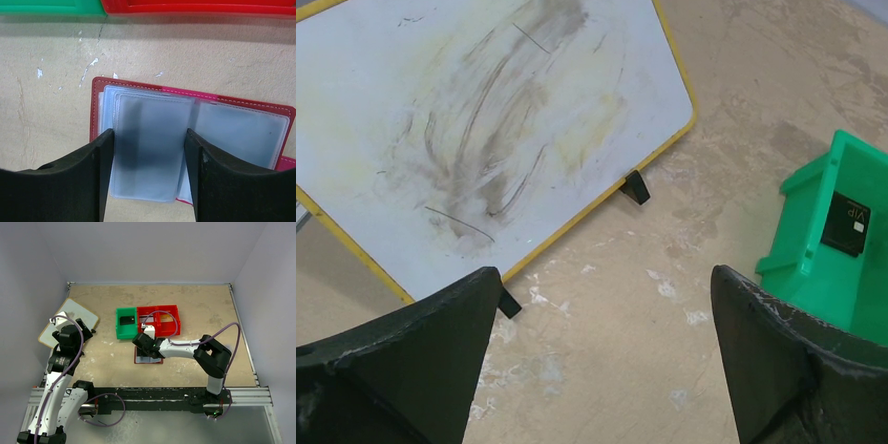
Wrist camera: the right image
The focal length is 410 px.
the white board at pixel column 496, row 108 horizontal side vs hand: left
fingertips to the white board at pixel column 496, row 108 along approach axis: 16.5 cm
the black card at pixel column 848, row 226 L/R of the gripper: right
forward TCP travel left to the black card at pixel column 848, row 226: 18.4 cm
